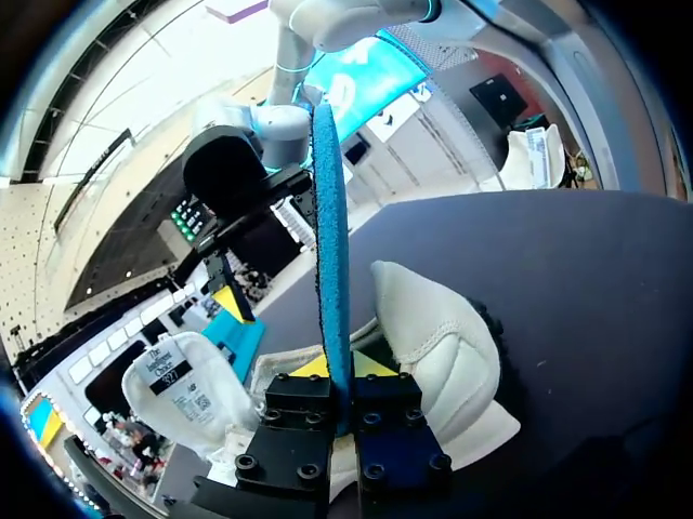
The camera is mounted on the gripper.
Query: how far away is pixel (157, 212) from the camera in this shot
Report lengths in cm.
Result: 501.4 centimeters
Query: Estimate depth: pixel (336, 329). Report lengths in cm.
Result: 7.6 centimeters
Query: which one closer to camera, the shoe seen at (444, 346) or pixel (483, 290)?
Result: the shoe seen at (444, 346)
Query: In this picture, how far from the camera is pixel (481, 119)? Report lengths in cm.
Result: 121.6 centimeters
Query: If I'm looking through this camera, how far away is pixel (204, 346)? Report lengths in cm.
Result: 12.4 centimeters
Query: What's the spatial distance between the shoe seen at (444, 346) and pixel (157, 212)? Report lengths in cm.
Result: 763.8 centimeters
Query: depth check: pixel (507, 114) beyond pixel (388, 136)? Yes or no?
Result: no
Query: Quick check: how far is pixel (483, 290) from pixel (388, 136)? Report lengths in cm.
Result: 447.3 centimeters
